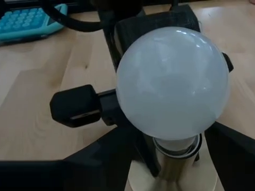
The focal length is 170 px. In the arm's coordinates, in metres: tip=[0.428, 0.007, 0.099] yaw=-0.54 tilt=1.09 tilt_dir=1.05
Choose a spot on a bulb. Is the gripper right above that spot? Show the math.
Bulb: pixel (173, 79)
Where the gripper would land: (168, 161)
Offset right in the image: about 0.000 m
Offset up in the image: about -0.008 m, ignoring height (the point only appears above the landing spot because of the viewpoint)
Image right, in the arm's axes = (cos(yaw), sin(yaw)) = (cos(-0.54), sin(-0.54)) = (0.858, -0.514)
Image up, in the arm's axes = (-sin(yaw), cos(yaw)) = (0.514, 0.858)
Move = offset right * image right + offset up * image up = 0.000 * (0.858, -0.514) + (-0.008) * (0.514, 0.858) = (-0.004, -0.007) m
Goal = tip + move = (0.428, 0.007) + (-0.004, -0.007) = (0.424, 0.000) m
Length of the move = sqrt((-0.004)^2 + (-0.007)^2) = 0.008 m
Lined up (within 0.02 m)? 0.008 < 0.02, so yes
